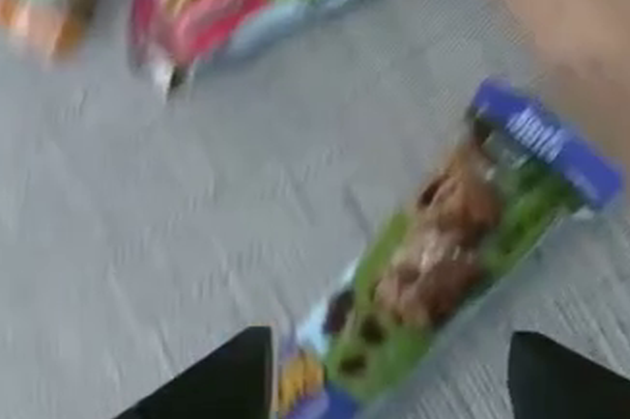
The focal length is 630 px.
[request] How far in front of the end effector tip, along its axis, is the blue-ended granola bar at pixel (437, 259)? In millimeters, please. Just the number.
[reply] 58
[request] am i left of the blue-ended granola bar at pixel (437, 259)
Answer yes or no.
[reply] Yes.
